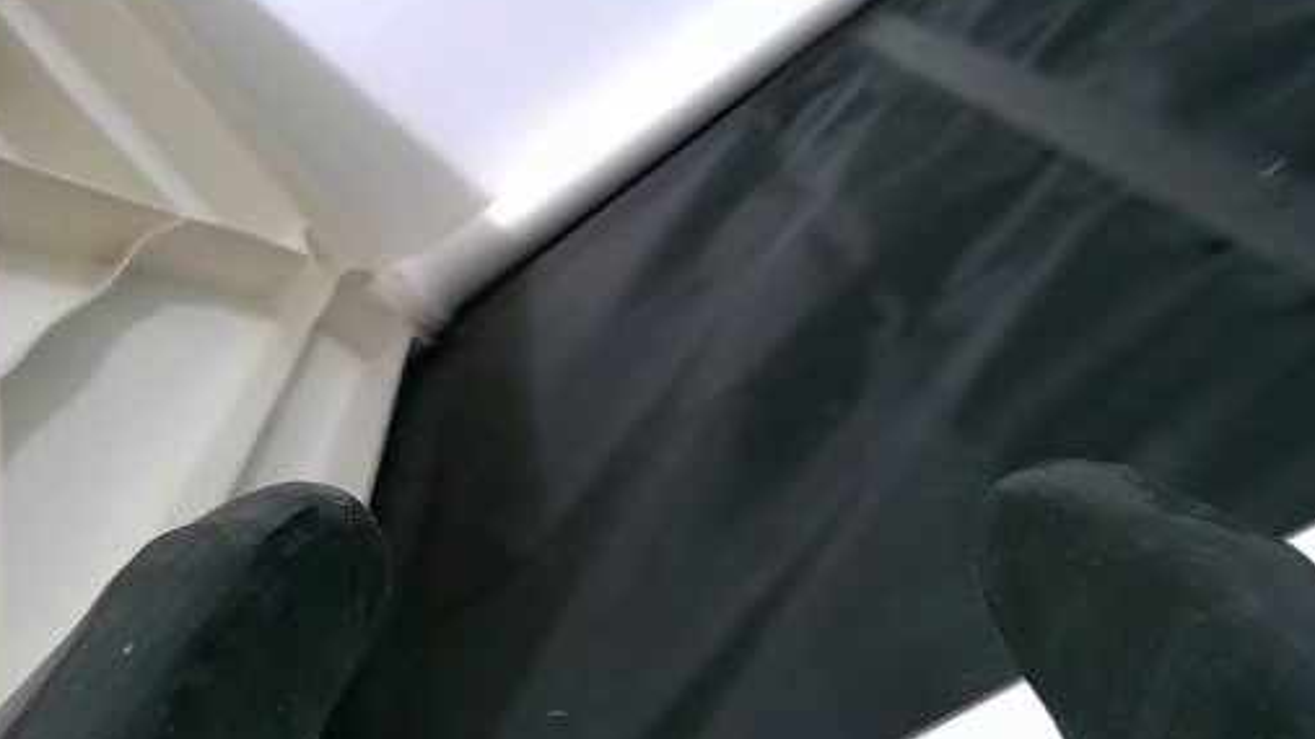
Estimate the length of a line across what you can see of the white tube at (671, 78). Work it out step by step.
Real size: about 5.1 cm
Opposite edges: (650, 50), (705, 122)
Size in the image = sqrt((705 - 650)^2 + (122 - 50)^2) = 91 px
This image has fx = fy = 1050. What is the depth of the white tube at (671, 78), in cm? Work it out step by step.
Distance from the camera = focal length * real size / size in the image = 1050 * 5.1 / 91 = 58.8 cm
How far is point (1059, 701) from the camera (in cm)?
9.0
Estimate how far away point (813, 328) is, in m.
0.356
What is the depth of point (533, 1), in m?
0.583
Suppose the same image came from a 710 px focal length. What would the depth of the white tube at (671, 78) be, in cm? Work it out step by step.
Distance from the camera = focal length * real size / size in the image = 710 * 5.1 / 91 = 39.8 cm
